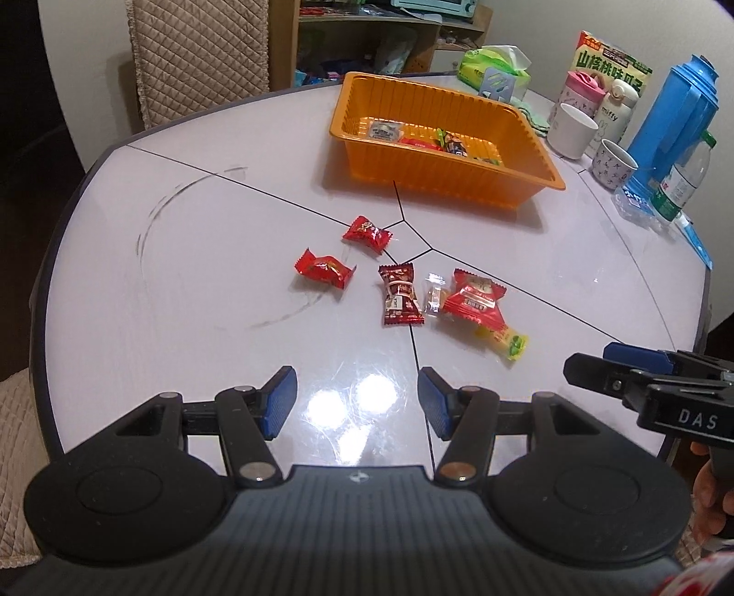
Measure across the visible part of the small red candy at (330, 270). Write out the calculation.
True span: about 4.6 cm
Edge pixels: (298, 259), (350, 277)
Apparent span = sqrt((350 - 298)^2 + (277 - 259)^2) = 55 px
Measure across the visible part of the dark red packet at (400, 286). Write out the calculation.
True span: about 5.3 cm
Edge pixels: (398, 264), (404, 324)
Apparent span = sqrt((404 - 398)^2 + (324 - 264)^2) = 60 px
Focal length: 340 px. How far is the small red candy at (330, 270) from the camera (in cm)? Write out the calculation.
Depth = focal length * true span / apparent span = 340 * 4.6 / 55 = 28.4 cm
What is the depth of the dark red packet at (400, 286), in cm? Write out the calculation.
Depth = focal length * true span / apparent span = 340 * 5.3 / 60 = 30.0 cm
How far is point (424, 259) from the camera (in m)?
0.330
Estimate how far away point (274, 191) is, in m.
0.358
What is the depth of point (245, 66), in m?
0.885
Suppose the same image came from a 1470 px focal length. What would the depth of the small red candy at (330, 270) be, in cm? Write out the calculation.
Depth = focal length * true span / apparent span = 1470 * 4.6 / 55 = 122.9 cm
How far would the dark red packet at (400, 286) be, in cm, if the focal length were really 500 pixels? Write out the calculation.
Depth = focal length * true span / apparent span = 500 * 5.3 / 60 = 44.2 cm
